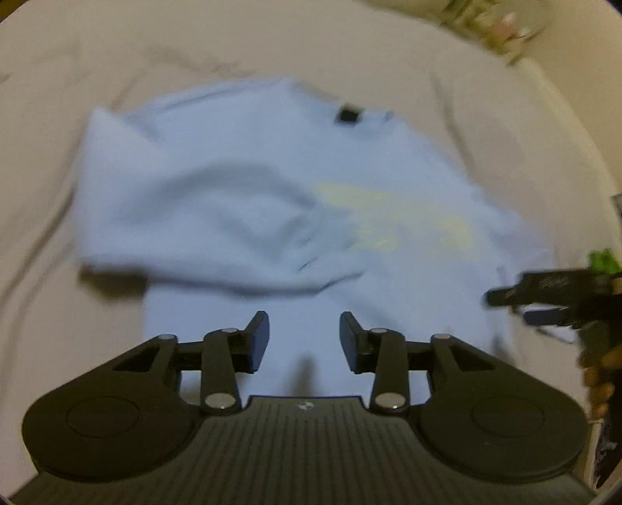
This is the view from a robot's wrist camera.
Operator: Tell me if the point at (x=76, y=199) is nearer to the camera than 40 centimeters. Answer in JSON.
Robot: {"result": true}
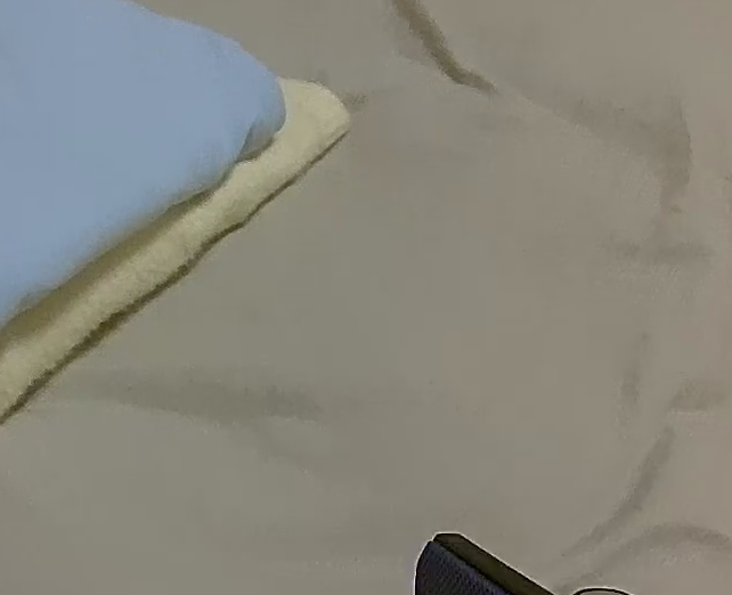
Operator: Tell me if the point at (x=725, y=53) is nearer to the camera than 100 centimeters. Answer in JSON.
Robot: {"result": true}
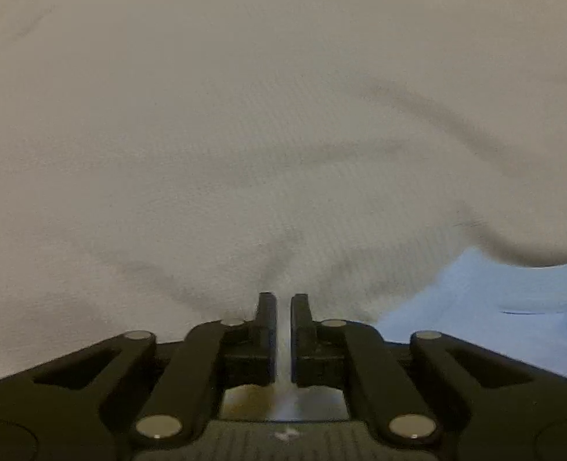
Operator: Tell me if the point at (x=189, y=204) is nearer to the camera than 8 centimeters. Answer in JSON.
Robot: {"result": false}
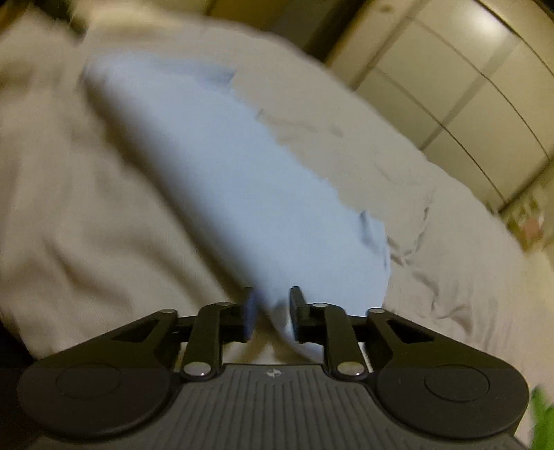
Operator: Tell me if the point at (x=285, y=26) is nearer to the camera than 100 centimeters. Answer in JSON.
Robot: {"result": false}
